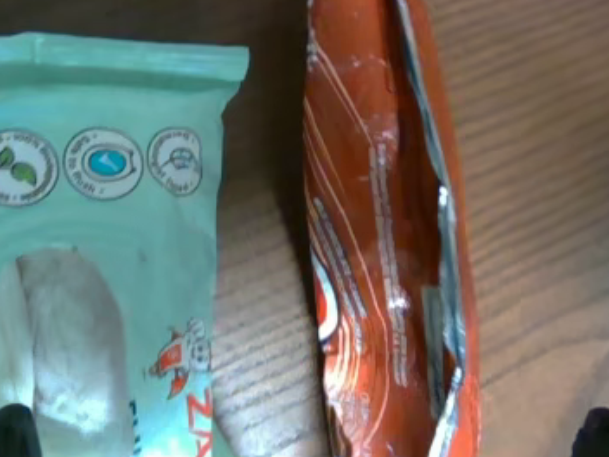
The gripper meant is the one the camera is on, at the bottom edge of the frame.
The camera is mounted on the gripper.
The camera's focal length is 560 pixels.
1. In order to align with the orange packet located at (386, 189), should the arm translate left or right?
Right.
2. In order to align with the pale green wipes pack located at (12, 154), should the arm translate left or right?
Left.
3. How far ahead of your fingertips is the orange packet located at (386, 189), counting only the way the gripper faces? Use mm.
About 47 mm.
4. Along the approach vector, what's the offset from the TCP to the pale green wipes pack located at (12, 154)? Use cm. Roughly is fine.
About 2 cm.
